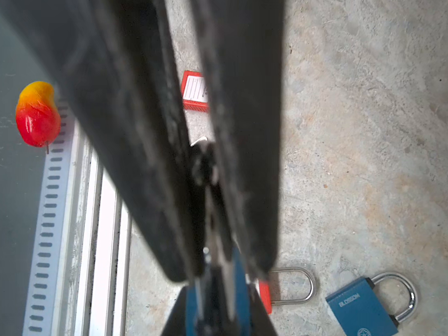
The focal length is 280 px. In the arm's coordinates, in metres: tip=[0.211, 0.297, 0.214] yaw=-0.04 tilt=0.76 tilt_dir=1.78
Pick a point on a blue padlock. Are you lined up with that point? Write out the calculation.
Blue padlock: pixel (367, 323)
Spot straight below the gripper: (252, 250)
Error right in the picture ≈ 0.095 m
Error up in the picture ≈ -0.051 m
Picture right, in the arm's axes = (cos(yaw), sin(yaw)) = (cos(-0.04), sin(-0.04)) = (0.999, -0.040)
Picture up, in the arm's axes = (-sin(yaw), cos(yaw)) = (0.040, 0.999)
Move = error right × picture right + error up × picture up = 0.095 × (0.999, -0.040) + (-0.051) × (0.040, 0.999) = (0.093, -0.055) m
Target = tip + move = (0.211, 0.297) + (0.093, -0.055) = (0.304, 0.242) m
Distance to move = √(0.093² + (-0.055)²) = 0.108 m
Lined up (within 0.02 m)? 0.108 ≥ 0.02, so no
